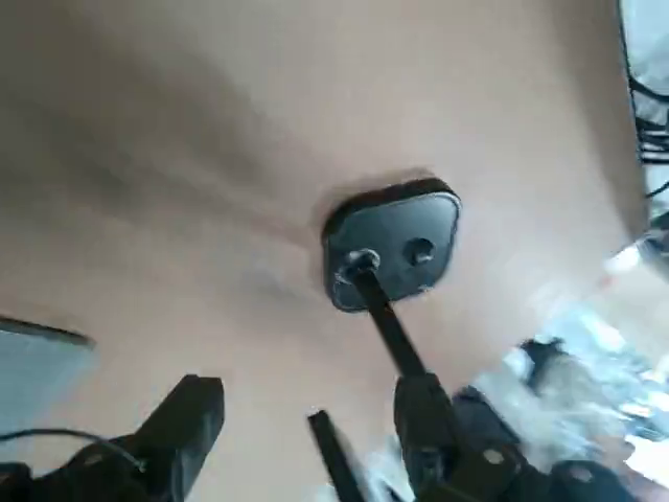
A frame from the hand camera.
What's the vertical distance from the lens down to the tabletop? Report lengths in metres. The camera is at 0.238 m.
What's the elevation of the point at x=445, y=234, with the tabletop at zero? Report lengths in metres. It's 0.019 m up.
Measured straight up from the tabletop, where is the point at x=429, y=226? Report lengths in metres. It's 0.018 m up.
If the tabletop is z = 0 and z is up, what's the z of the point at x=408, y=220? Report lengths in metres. It's 0.017 m up.
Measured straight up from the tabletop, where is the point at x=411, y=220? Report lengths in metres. Its height is 0.017 m.
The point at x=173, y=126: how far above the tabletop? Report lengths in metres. Its height is 0.000 m.
